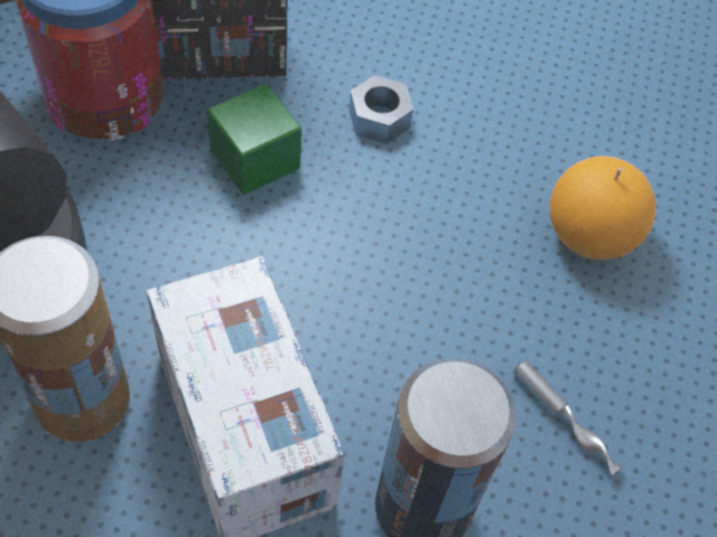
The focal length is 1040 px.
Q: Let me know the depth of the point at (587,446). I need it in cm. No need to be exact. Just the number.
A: 59
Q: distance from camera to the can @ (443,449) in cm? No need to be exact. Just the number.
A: 45
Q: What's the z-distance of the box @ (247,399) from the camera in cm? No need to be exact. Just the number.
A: 52
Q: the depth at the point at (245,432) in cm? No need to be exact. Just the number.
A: 51
